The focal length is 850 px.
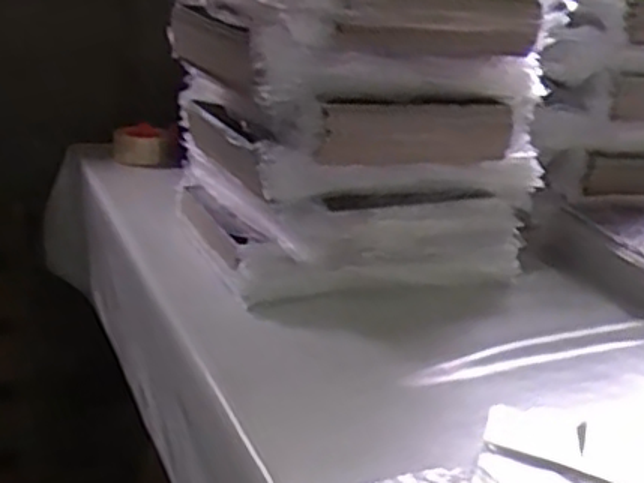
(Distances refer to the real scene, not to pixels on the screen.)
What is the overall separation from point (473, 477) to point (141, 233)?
71.9 cm

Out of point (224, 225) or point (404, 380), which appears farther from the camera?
point (224, 225)

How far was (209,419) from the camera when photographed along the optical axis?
841 mm

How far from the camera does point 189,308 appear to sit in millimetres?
977

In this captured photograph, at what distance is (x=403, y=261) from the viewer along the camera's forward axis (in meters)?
1.039

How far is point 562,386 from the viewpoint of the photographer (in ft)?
2.809

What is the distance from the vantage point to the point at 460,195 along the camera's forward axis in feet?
3.409

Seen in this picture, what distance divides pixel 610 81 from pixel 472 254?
1.377ft

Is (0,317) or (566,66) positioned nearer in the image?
(566,66)

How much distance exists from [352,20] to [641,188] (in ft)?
2.200

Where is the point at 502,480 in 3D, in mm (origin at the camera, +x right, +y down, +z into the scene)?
(147, 196, 693)

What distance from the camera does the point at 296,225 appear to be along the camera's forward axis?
0.982 metres

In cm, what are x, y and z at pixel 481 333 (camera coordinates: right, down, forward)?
(17.9, 10.4, 95.5)

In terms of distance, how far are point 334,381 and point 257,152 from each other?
0.858 feet

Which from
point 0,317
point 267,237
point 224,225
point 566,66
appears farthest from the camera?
point 0,317

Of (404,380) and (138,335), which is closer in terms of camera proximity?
(404,380)

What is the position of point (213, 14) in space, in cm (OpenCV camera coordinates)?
(-13.1, -27.7, 104.6)

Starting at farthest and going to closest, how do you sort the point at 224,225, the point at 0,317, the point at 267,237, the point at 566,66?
the point at 0,317 > the point at 566,66 > the point at 224,225 > the point at 267,237

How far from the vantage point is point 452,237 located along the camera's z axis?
1058mm

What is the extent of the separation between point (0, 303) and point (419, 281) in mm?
852

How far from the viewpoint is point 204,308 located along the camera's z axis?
965 millimetres

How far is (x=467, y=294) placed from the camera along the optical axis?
3.603ft

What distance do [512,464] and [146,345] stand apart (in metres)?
0.516
